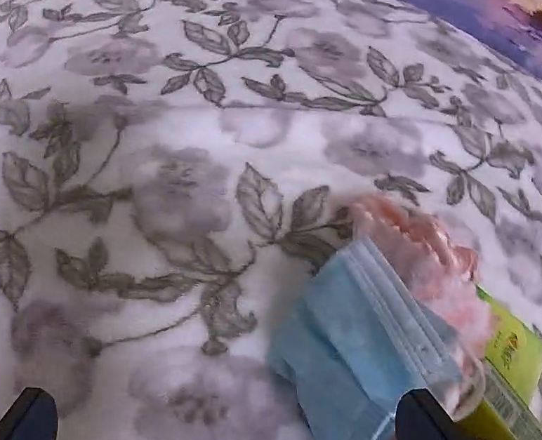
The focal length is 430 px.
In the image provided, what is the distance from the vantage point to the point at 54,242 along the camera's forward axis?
0.710 feet

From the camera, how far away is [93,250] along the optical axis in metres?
0.218

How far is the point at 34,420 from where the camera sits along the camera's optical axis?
0.086m

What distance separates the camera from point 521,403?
0.165 m

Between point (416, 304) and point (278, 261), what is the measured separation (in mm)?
89

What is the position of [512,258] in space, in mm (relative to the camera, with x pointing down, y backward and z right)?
(21, -262, 166)

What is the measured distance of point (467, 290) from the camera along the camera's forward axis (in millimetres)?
169

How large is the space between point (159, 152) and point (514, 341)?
0.774 feet

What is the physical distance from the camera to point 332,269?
0.194 meters

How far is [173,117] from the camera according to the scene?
25.9 centimetres

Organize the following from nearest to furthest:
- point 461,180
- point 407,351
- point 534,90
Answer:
point 407,351 → point 461,180 → point 534,90

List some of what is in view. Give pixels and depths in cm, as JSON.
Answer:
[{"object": "blue face mask", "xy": [359, 353], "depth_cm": 16.2}]

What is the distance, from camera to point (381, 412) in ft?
0.445

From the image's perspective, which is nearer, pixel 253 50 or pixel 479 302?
pixel 479 302

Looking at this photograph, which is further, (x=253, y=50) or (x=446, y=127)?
(x=253, y=50)

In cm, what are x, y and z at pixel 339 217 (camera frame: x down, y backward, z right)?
(-0.2, -25.4, 4.1)

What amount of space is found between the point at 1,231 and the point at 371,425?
0.713 feet

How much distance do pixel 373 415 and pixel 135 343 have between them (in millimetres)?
120
